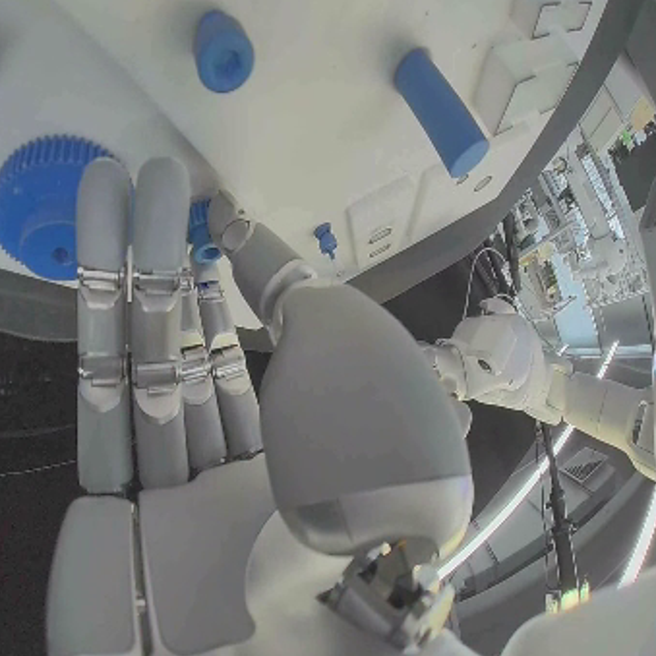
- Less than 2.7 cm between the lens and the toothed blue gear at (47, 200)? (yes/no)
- No.
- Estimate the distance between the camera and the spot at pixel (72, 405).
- 42.5 cm.
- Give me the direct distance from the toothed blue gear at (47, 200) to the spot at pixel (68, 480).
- 68.0 cm.
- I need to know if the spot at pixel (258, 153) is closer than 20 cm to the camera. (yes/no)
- Yes.
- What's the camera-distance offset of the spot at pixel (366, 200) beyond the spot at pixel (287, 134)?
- 8.5 cm.
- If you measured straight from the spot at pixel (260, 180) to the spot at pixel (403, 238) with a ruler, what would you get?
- 20.4 cm.
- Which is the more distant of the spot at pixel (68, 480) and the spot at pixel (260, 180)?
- The spot at pixel (68, 480).
